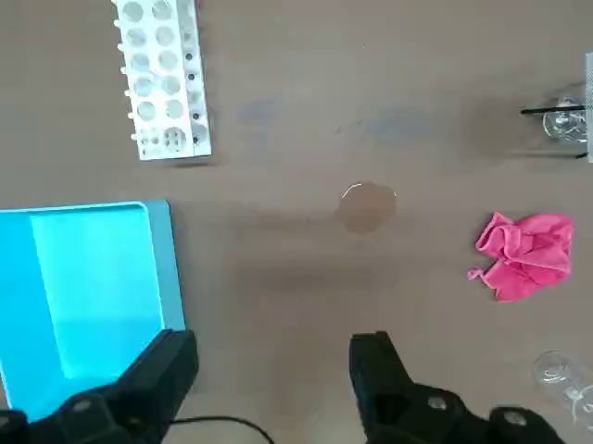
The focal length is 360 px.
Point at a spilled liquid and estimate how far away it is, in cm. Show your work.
Location: (367, 203)
Endpoints: (340, 201), (392, 215)
Apparent span = sqrt((392 - 340)^2 + (215 - 201)^2) = 54 px
True span: about 8.5 cm
Depth = focal length * true span / apparent span = 360 * 8.5 / 54 = 56.7 cm
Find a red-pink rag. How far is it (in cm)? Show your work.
Location: (530, 249)
Endpoints: (519, 298), (521, 220)
Apparent span = sqrt((521 - 519)^2 + (298 - 220)^2) = 78 px
True span: about 12.9 cm
Depth = focal length * true span / apparent span = 360 * 12.9 / 78 = 59.5 cm
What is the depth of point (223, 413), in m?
0.635
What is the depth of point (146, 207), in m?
0.465
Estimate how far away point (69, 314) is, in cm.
59.7
